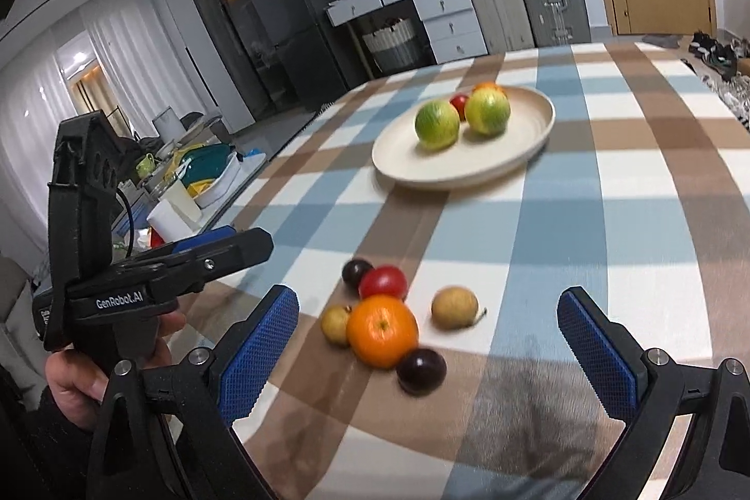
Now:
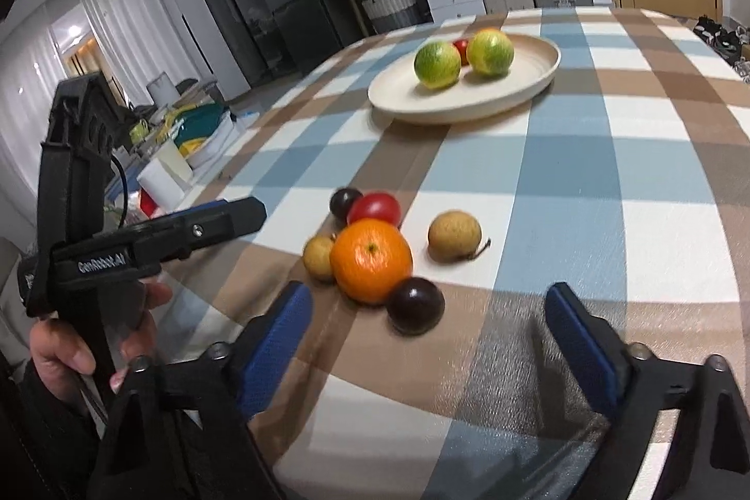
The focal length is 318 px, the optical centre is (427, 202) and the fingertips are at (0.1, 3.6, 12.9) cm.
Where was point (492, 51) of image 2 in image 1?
[489, 111]
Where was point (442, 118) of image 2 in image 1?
[442, 185]
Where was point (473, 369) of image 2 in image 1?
[471, 422]
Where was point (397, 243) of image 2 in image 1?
[404, 317]
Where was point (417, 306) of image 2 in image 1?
[423, 372]
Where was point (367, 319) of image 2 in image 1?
[379, 380]
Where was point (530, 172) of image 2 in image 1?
[525, 239]
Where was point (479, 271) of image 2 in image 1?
[476, 337]
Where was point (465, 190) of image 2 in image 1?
[464, 260]
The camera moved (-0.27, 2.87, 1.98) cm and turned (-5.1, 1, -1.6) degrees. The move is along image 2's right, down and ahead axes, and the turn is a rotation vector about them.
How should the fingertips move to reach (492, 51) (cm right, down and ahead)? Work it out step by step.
Same point in image 1: (489, 111)
Lens distortion: too large to triangulate
Depth: about 27.2 cm
Right of the camera: about 6.1 cm
Down from the camera: about -14.2 cm
From the fingertips = (right, down, depth) - fingertips = (6.1, -14.2, 27.2) - (0.1, 3.6, 12.9) = (6.0, -17.8, 14.3) cm
Would the fingertips close on that exact spot? no
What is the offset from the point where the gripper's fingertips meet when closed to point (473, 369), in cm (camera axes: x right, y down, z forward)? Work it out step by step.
Same point in image 1: (471, 422)
Lens distortion: too large to triangulate
Depth: about 12.2 cm
Right of the camera: about 2.0 cm
Down from the camera: about 7.2 cm
From the fingertips = (right, down, depth) - fingertips = (2.0, 7.2, 12.2) - (0.1, 3.6, 12.9) = (1.9, 3.6, -0.7) cm
Would the fingertips close on that exact spot? no
